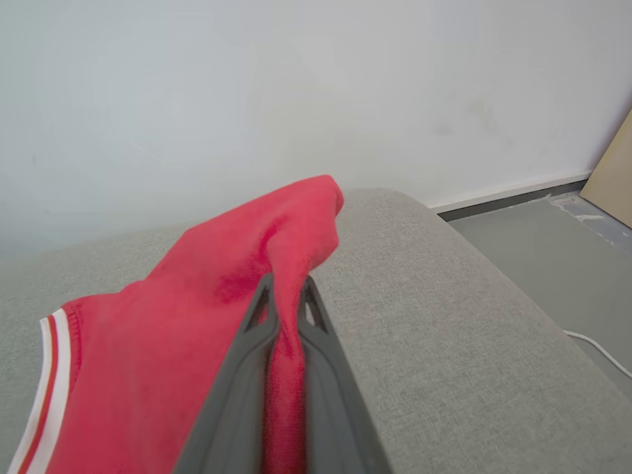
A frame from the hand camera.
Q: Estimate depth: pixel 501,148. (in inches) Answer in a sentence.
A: The estimated depth of pixel 501,148 from the camera is 29.5 inches.
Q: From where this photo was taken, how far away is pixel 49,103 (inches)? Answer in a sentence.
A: From where the picture was taken, pixel 49,103 is about 15.3 inches away.
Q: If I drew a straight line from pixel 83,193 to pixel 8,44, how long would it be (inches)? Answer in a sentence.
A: The distance separating pixel 83,193 and pixel 8,44 is roughly 8.6 inches.
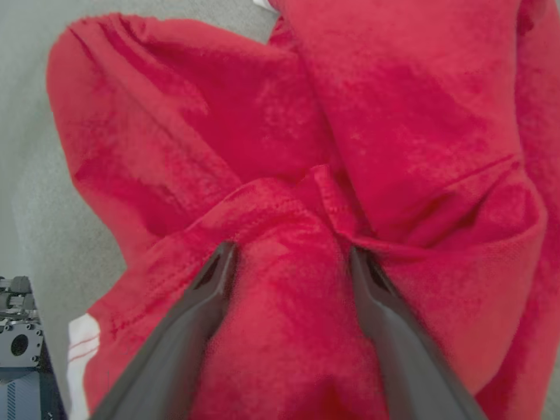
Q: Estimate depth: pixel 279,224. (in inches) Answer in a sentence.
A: The estimated depth of pixel 279,224 from the camera is 3.9 inches.
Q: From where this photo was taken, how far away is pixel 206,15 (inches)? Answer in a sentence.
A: From where the picture was taken, pixel 206,15 is about 6.7 inches away.
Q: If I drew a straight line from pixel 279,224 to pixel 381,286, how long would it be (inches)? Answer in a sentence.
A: The distance separating pixel 279,224 and pixel 381,286 is roughly 1.5 inches.
